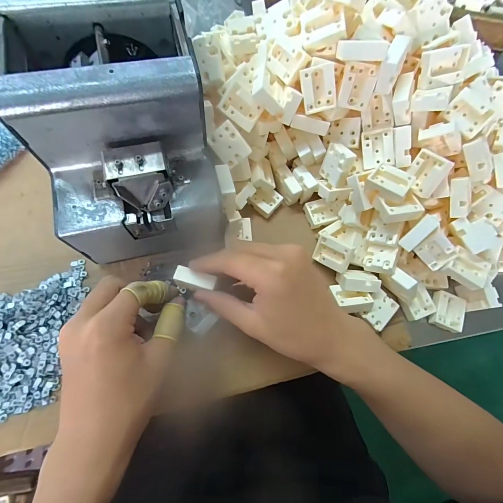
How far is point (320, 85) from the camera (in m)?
0.246
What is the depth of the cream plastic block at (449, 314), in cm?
29.5
